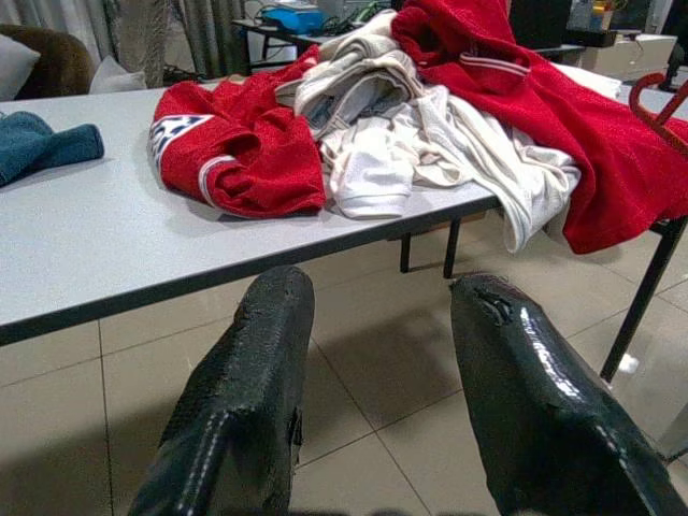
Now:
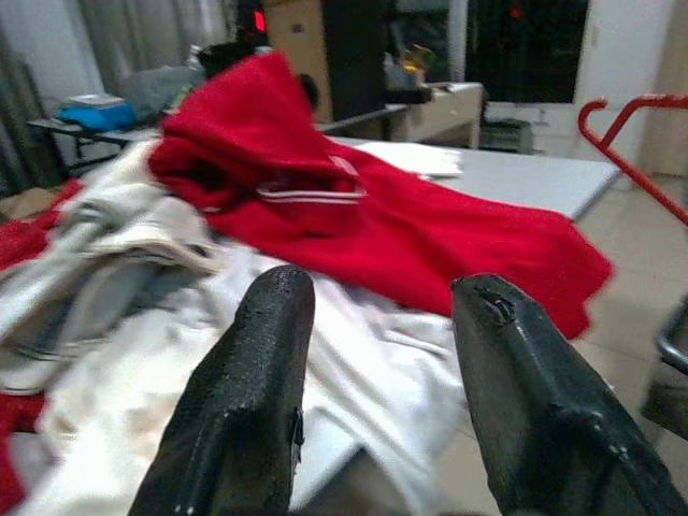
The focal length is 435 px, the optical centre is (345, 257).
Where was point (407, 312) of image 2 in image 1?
[542, 147]
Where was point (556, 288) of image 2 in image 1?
[664, 168]
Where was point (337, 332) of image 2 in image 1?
[494, 143]
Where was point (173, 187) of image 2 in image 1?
[403, 43]
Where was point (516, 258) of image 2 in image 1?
[637, 139]
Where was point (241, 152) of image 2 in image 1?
[455, 23]
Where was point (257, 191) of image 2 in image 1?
[457, 56]
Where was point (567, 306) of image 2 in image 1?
[668, 185]
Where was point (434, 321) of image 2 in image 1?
[560, 154]
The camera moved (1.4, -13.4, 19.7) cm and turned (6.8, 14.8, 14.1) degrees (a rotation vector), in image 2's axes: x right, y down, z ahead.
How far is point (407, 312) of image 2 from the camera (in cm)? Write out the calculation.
In image 1: (542, 147)
Lens distortion: small
With the camera's turn undone = (542, 147) rotated by (-6.8, -14.8, -14.1) degrees = (393, 179)
Parallax in y = 179 − 312 = -133 px
Pixels from centre = 179 − 257 = -78 px
Depth = (focal length × move down − pixels from centre × move ahead) / parallax = (435 × (-13.4) − (-78) × 19.7) / (-133) = (-5829 − (-1536.6)) / (-133) = -4292.4 / (-133) = 32.3 cm
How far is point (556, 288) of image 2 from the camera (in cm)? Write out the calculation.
In image 1: (664, 168)
Lens distortion: small
With the camera's turn undone = (664, 168) rotated by (-6.8, -14.8, -14.1) degrees = (492, 177)
Parallax in y = 177 − 288 = -111 px
Pixels from centre = 177 − 257 = -80 px
Depth = (focal length × move down − pixels from centre × move ahead) / parallax = (435 × (-13.4) − (-80) × 19.7) / (-111) = (-5829 − (-1576)) / (-111) = -4253 / (-111) = 38.3 cm
